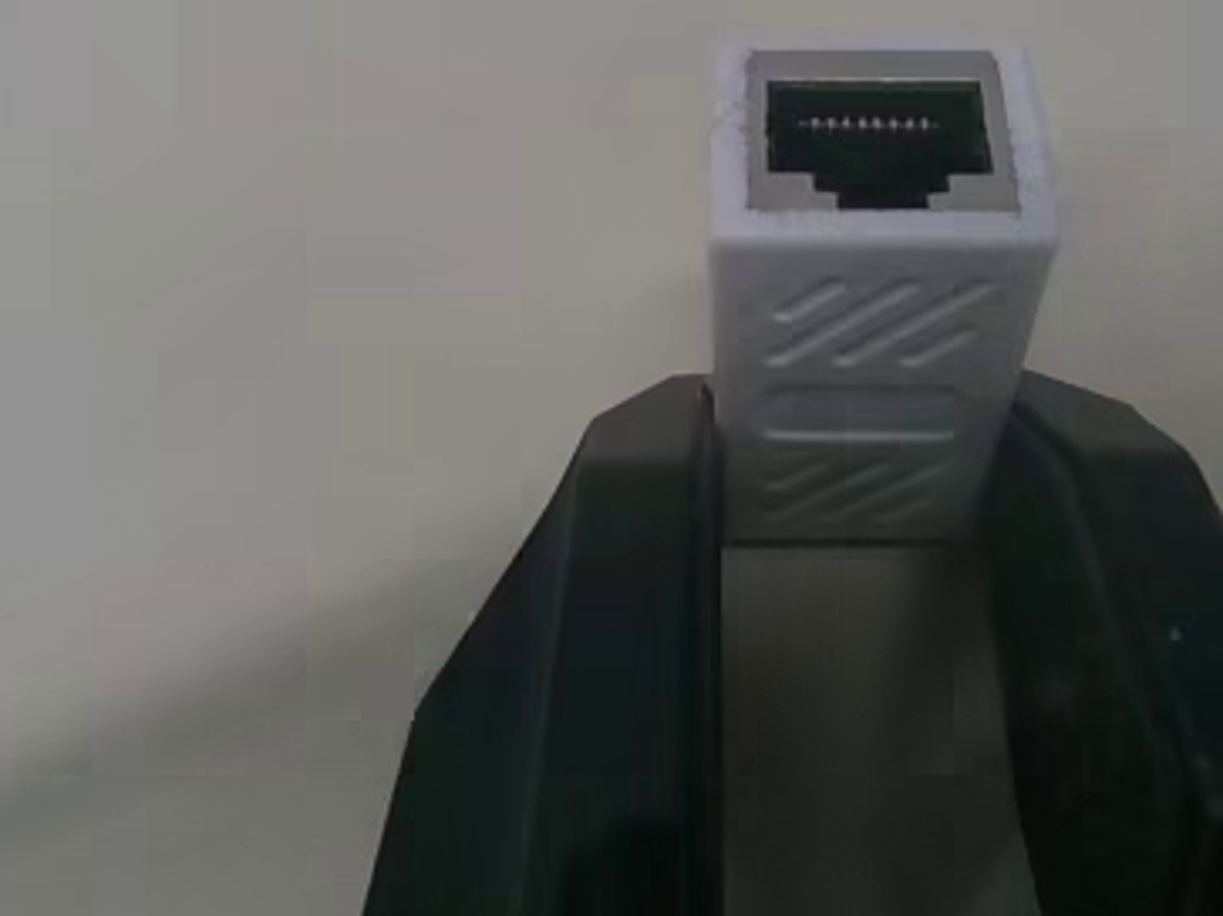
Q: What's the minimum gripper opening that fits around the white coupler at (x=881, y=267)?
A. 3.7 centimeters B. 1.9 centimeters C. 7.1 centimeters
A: B
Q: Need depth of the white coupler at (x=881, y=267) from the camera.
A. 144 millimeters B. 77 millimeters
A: B
